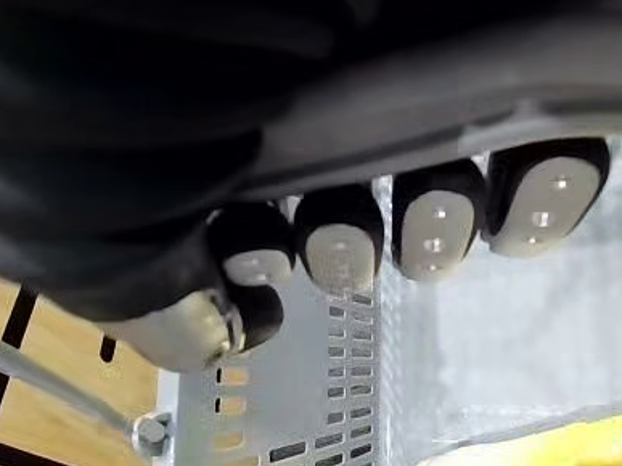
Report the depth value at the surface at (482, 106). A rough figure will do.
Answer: 6 centimeters
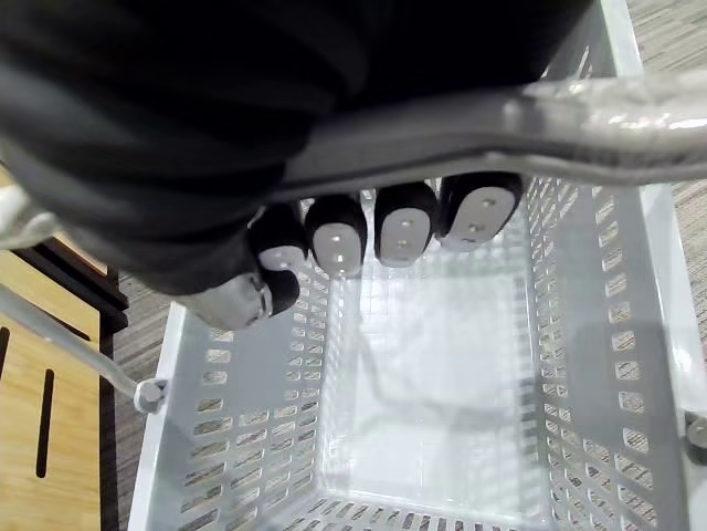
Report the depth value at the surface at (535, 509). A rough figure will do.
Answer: 30 centimeters
